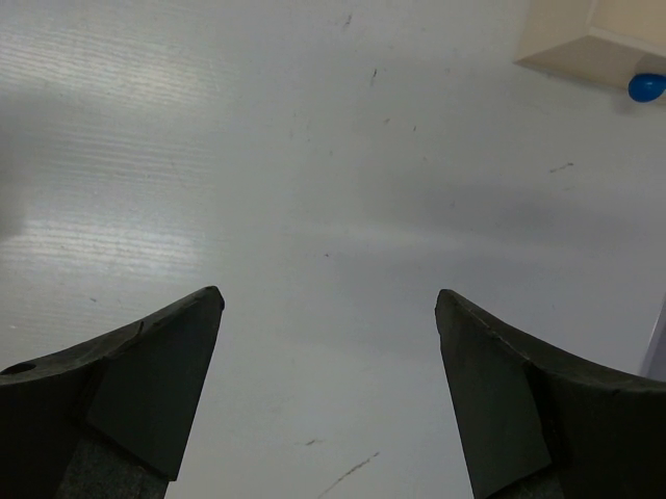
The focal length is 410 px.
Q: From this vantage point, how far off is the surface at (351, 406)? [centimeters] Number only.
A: 32.4
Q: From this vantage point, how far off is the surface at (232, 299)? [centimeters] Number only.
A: 29.1
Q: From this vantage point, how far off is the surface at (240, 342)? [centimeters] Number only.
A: 30.0
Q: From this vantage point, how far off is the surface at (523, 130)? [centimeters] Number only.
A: 28.4
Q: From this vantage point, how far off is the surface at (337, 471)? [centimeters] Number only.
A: 33.8
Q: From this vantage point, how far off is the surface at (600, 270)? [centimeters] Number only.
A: 31.9
